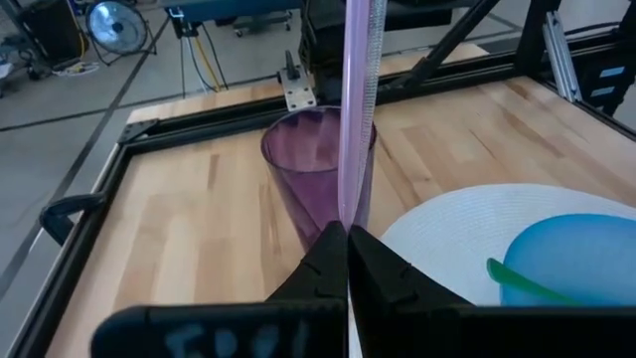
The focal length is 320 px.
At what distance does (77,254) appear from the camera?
1.235 ft

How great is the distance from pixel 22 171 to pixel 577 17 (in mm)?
2987

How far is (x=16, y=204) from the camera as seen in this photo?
191.9 centimetres

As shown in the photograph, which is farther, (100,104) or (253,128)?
(100,104)

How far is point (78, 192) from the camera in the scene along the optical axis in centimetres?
193.3

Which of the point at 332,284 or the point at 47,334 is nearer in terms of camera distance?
the point at 332,284

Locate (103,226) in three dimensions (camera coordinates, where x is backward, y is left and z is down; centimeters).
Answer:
(-42.8, 29.1, 5.9)

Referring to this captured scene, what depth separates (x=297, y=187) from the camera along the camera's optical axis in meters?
0.233

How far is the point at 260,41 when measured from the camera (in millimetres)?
3486

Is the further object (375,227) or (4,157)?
(4,157)

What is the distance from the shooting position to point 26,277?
4.920ft

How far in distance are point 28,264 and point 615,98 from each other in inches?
90.16

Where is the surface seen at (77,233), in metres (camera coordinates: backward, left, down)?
(-0.399, 0.305, 0.064)

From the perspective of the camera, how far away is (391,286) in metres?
0.066

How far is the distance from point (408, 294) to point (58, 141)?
10.240 ft

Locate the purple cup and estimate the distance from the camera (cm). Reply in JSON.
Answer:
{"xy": [319, 179], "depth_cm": 22.3}

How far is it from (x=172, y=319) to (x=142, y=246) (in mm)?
417

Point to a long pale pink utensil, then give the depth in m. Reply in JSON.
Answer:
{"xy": [356, 99], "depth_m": 0.094}

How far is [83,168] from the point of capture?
83.38 inches
